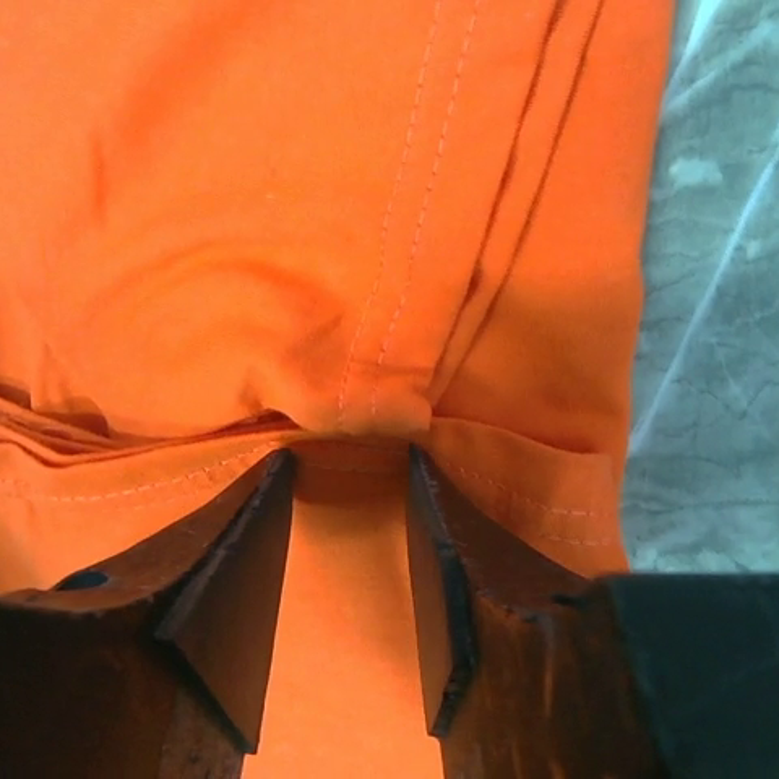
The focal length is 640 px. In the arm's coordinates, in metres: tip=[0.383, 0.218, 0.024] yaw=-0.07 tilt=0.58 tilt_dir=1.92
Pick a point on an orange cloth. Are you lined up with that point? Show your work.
Orange cloth: pixel (159, 242)
Where the gripper would land: (347, 465)
Error right in the image ≈ -0.041 m
Error up in the image ≈ 0.051 m
Image right, in the arm's axes = (cos(yaw), sin(yaw)) = (cos(-0.07), sin(-0.07)) = (0.998, -0.070)
Image up, in the arm's axes = (-sin(yaw), cos(yaw)) = (0.070, 0.998)
Move = error right * image right + error up * image up = -0.041 * (0.998, -0.070) + 0.051 * (0.070, 0.998) = (-0.037, 0.054) m
New position = tip + move = (0.383, 0.218) + (-0.037, 0.054) = (0.346, 0.272) m
Distance to move = sqrt((-0.037)^2 + 0.054^2) = 0.065 m
Lined up (within 0.02 m)? 0.065 >= 0.02, so no
